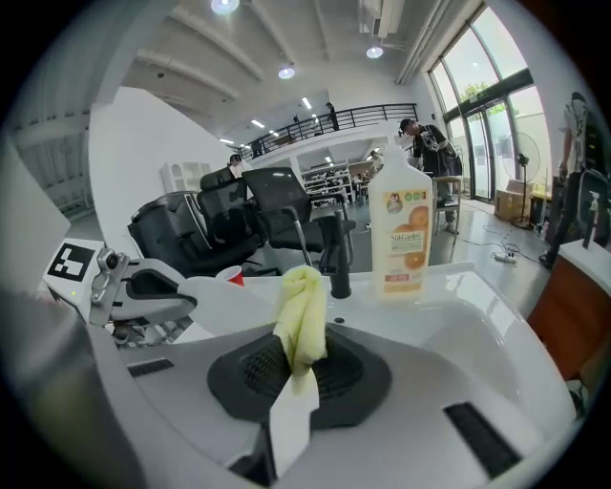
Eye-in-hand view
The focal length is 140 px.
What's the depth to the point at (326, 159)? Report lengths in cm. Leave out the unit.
515
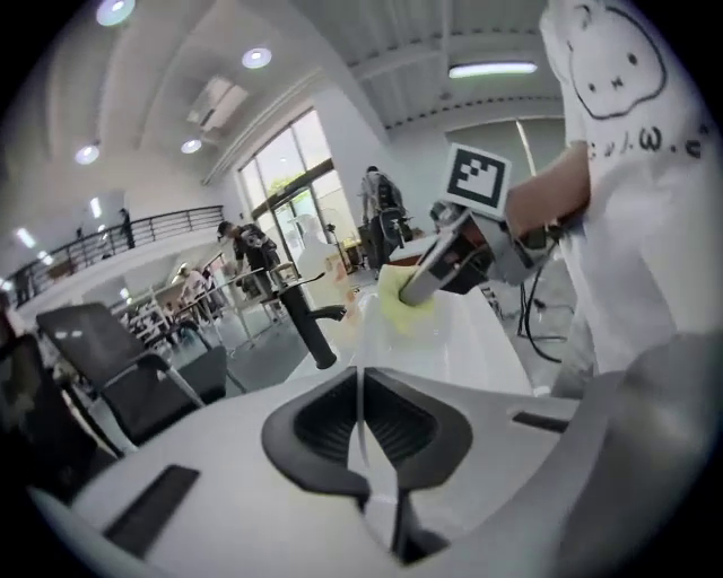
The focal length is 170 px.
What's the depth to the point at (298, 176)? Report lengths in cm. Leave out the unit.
402
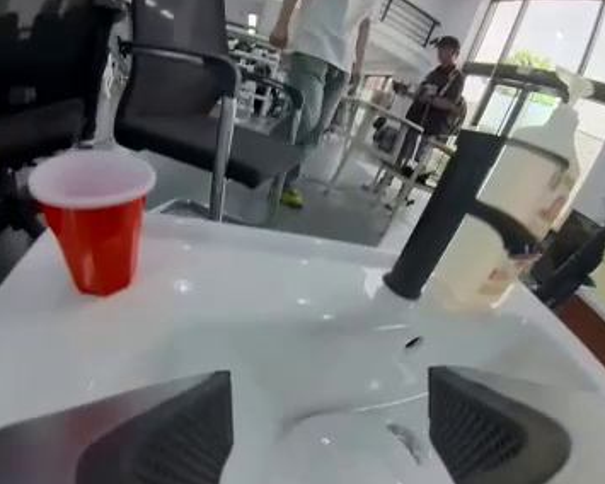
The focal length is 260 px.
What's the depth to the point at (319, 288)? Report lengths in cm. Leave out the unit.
24
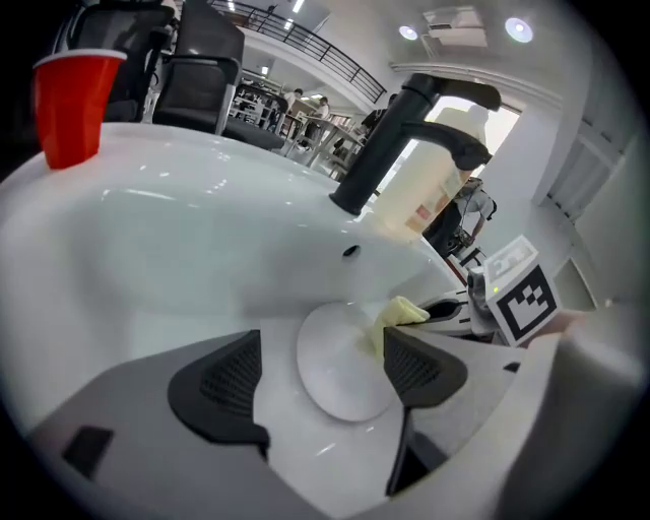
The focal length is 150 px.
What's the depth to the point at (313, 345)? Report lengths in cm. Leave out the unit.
17
